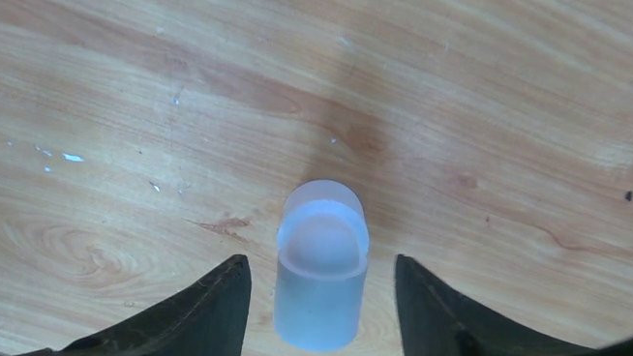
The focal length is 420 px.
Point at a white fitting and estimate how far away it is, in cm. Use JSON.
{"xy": [321, 284], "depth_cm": 14.4}
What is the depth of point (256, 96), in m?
0.174
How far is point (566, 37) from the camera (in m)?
0.167
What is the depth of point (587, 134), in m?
0.180
